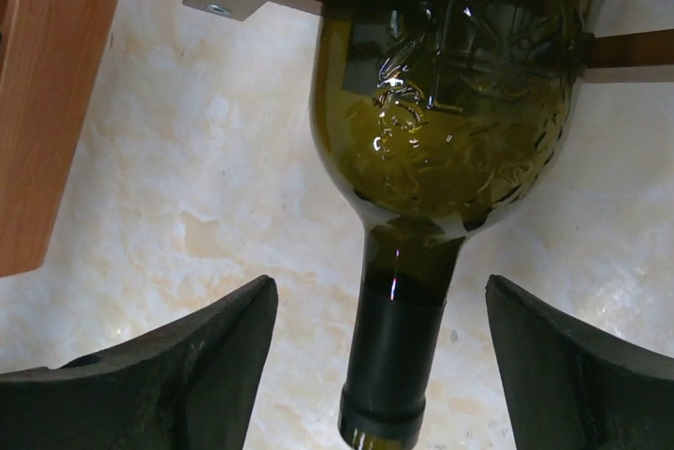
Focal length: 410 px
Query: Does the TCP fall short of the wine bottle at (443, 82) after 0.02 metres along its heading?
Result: no
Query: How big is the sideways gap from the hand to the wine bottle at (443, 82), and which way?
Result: right: 1.6 centimetres
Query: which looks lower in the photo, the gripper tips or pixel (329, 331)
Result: pixel (329, 331)
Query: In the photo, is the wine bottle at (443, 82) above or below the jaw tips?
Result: above
